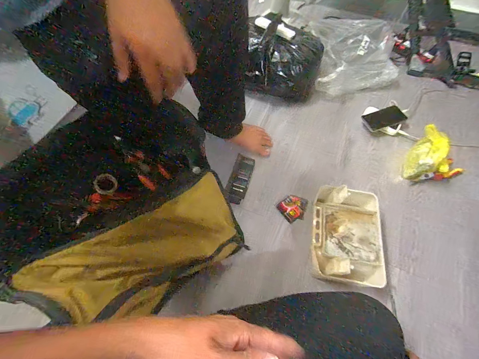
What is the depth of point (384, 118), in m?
0.83
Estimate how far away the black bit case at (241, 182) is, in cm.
72.0
